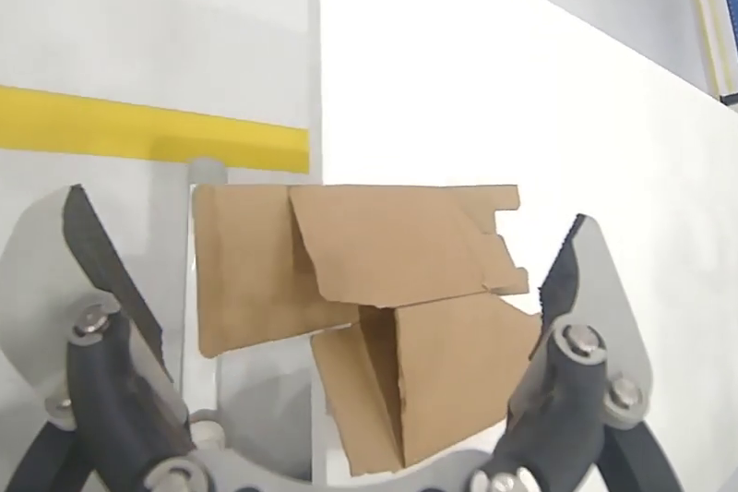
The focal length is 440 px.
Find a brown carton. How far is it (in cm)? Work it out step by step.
Pixel: (373, 277)
Opposite edges: (366, 186), (366, 472)
Size in the image = 472 - 186 = 286 px
Physical size: about 15.4 cm
Distance = focal length * physical size / size in the image = 440 * 15.4 / 286 = 23.7 cm
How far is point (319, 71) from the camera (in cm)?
26.3
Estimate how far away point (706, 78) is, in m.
2.682
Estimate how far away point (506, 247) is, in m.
0.313
